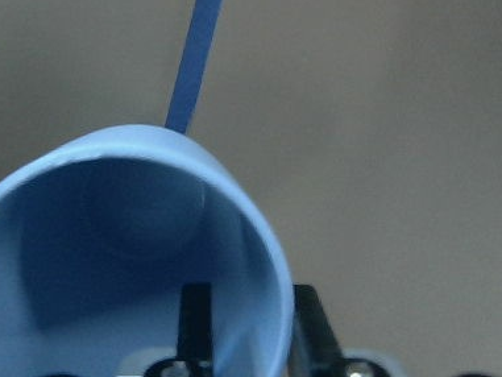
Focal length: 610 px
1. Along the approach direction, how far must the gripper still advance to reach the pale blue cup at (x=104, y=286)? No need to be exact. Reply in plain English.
It's 57 mm.
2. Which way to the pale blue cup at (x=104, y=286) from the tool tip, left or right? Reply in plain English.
That's left.
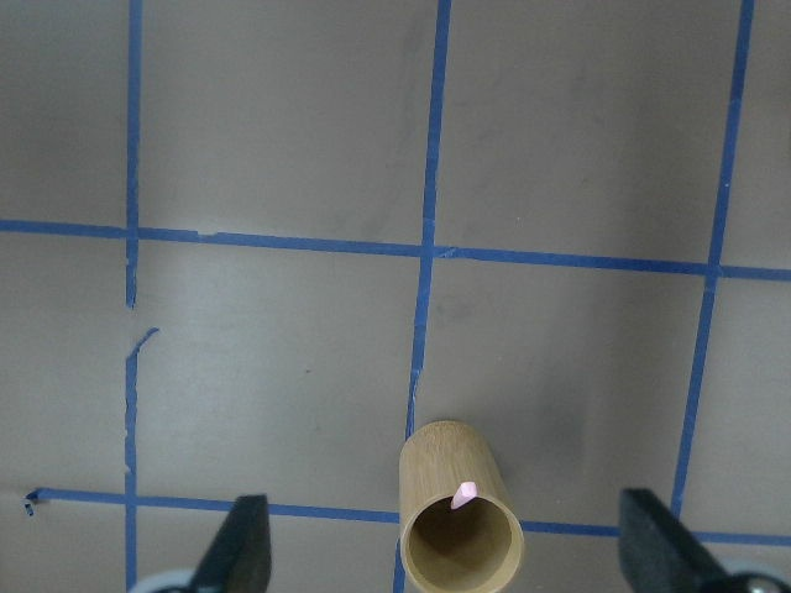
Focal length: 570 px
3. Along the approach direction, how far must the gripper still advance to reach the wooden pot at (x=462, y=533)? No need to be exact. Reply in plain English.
It's 275 mm.
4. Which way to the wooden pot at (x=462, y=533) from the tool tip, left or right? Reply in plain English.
That's right.
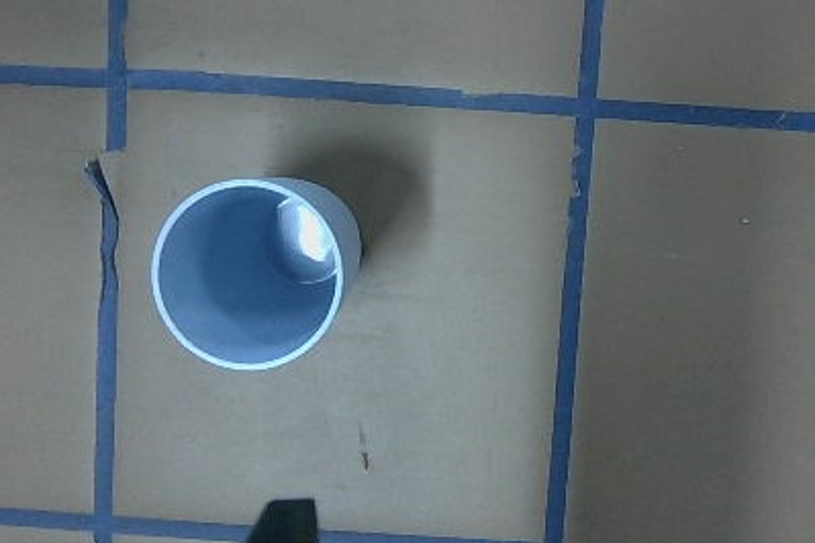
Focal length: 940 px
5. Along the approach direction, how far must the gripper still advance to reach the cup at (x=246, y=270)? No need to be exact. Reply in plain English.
It's 292 mm.
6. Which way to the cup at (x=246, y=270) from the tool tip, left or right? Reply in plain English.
That's left.
